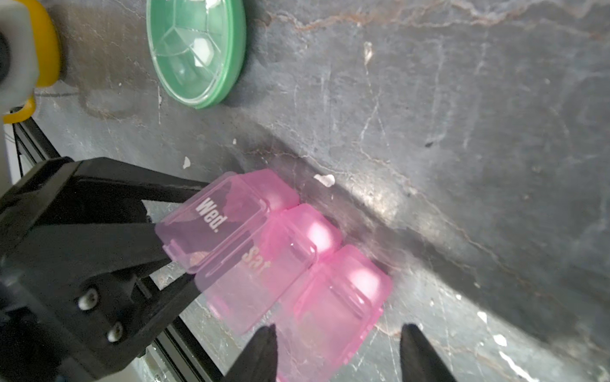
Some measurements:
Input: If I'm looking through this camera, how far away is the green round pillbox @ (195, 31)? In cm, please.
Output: Depth: 15.6 cm.
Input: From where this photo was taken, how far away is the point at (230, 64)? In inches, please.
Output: I'd say 5.3 in.
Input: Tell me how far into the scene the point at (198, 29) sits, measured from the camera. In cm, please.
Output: It's 15.5 cm away.
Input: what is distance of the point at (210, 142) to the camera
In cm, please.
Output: Its depth is about 18.5 cm.
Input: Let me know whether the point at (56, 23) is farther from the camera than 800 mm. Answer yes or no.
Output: no
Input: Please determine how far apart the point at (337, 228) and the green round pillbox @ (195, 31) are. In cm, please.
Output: That's roughly 12.1 cm.
